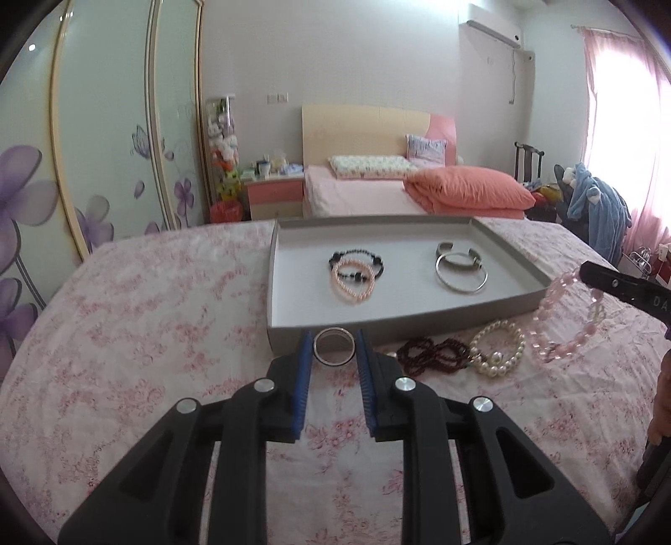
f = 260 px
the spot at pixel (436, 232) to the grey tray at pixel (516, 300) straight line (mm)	198
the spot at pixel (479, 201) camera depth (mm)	1143
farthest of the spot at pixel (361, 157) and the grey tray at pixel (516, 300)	spot at pixel (361, 157)
